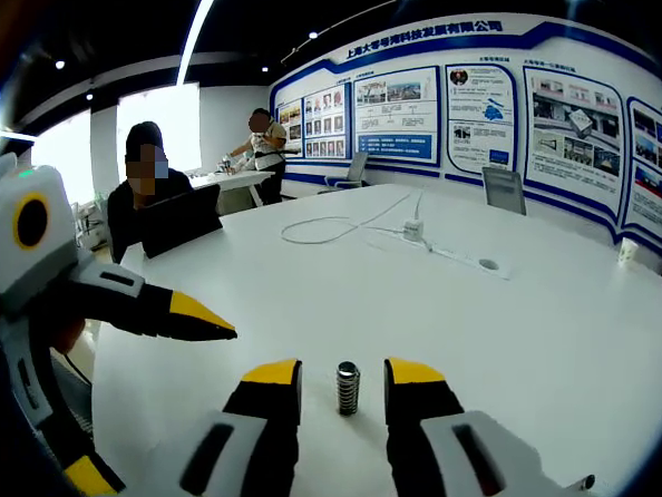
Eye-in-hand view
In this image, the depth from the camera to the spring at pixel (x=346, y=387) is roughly 0.132 m.
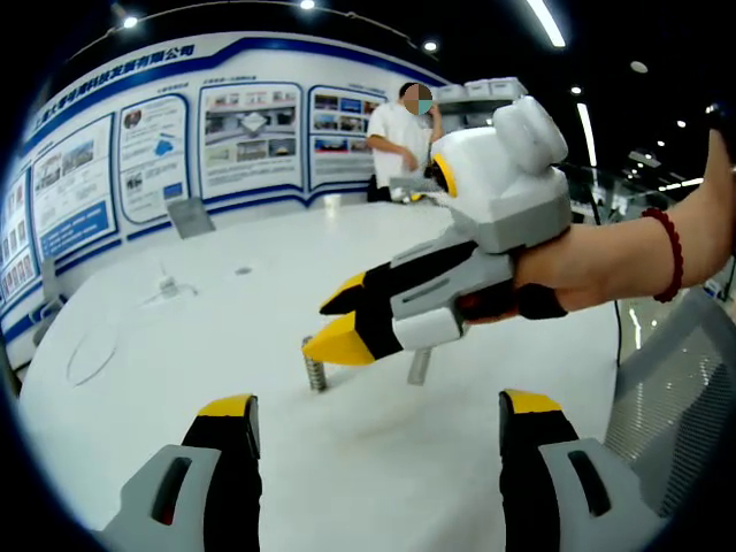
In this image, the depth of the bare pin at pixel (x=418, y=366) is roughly 0.233 m.
